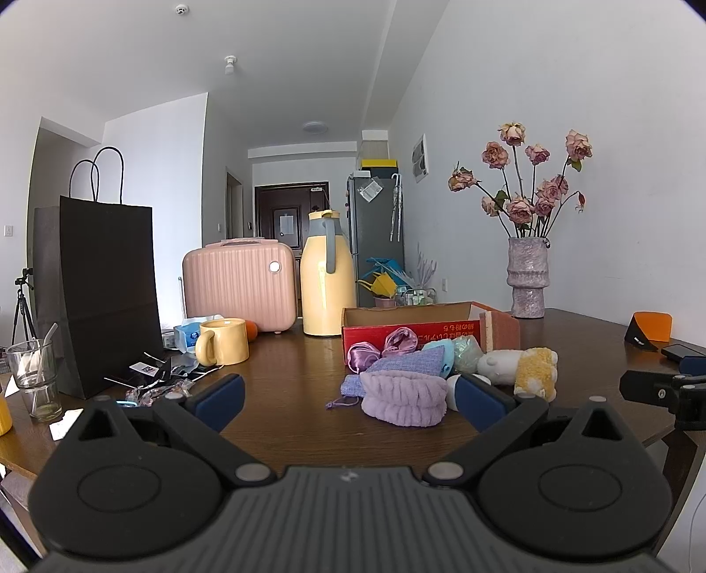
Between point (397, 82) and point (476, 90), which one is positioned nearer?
point (476, 90)

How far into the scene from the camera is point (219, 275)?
31.58 inches

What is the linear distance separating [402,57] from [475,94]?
1.207m

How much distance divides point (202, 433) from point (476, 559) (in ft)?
0.214

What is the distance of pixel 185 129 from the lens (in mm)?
2669

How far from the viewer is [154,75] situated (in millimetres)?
2068

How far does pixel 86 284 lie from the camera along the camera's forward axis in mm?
408

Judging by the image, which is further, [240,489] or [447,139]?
[447,139]

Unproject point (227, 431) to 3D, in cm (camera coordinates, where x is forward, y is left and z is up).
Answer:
(34.7, 14.6, -16.1)

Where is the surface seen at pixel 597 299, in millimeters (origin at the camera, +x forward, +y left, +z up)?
(804, -751, -15)

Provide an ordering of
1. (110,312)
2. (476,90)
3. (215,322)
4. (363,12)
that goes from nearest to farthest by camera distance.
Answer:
(110,312) < (215,322) < (476,90) < (363,12)

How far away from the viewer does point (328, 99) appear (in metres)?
3.161

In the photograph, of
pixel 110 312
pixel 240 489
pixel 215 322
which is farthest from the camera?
pixel 215 322

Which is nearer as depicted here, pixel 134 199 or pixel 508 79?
pixel 508 79

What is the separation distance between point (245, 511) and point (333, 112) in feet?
13.469

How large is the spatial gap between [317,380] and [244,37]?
2.629m

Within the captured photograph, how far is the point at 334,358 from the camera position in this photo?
0.624 m

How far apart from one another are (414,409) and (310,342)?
0.440m

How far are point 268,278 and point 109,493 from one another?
80.2 cm

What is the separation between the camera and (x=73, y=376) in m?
0.373

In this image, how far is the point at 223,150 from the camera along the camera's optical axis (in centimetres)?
339.2

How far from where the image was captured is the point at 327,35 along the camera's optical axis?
1.975m

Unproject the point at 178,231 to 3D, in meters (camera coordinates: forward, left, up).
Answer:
(2.778, 1.627, 0.601)
